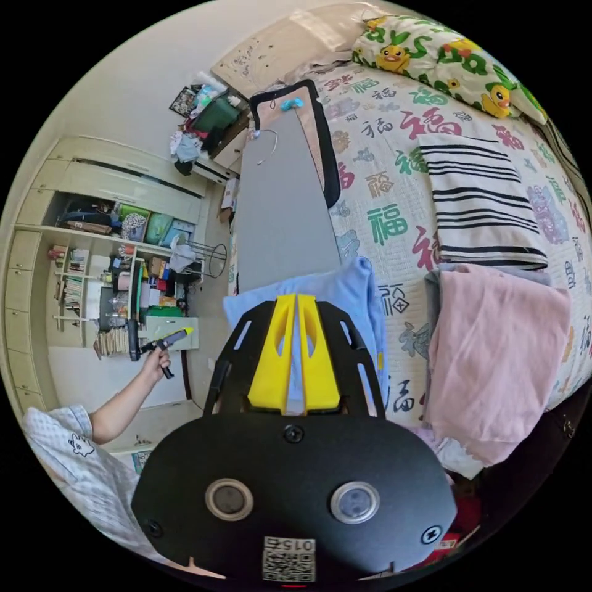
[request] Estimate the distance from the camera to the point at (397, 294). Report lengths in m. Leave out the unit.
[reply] 0.43
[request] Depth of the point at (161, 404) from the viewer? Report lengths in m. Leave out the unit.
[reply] 2.23
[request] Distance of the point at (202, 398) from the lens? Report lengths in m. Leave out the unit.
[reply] 2.37
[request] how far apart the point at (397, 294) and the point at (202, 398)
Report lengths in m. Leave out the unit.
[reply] 3.11
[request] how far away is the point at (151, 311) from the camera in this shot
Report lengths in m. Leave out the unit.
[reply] 2.05
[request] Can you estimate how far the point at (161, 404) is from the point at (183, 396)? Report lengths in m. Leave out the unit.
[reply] 0.47
